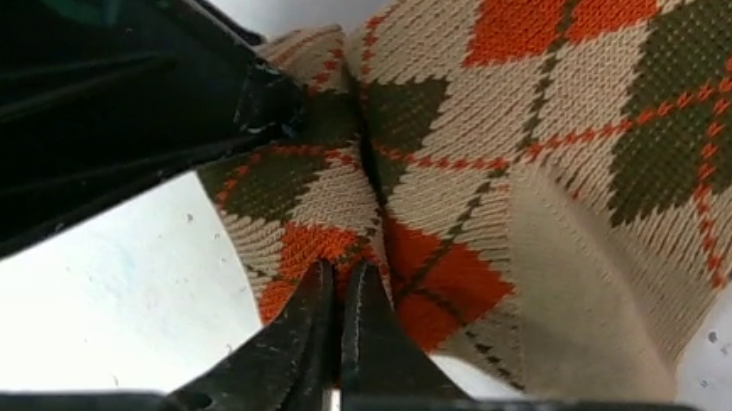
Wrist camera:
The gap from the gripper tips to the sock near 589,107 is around 6.4 centimetres.
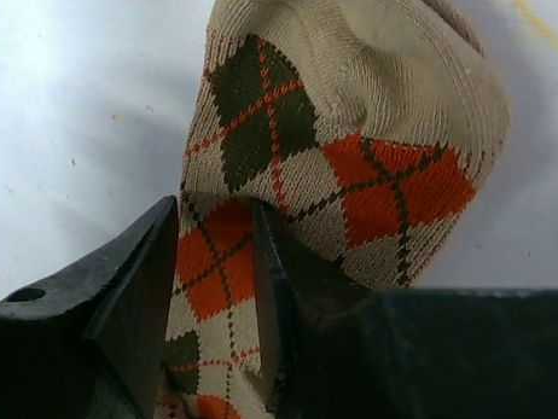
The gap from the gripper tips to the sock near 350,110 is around 5.8 centimetres.
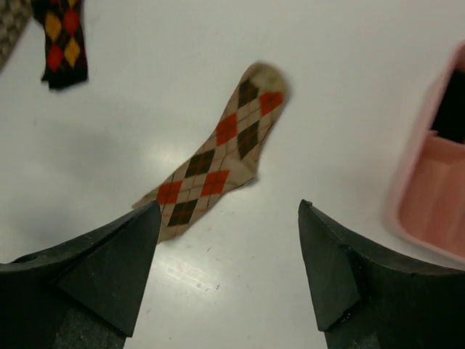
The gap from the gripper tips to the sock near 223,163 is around 26.6 centimetres.
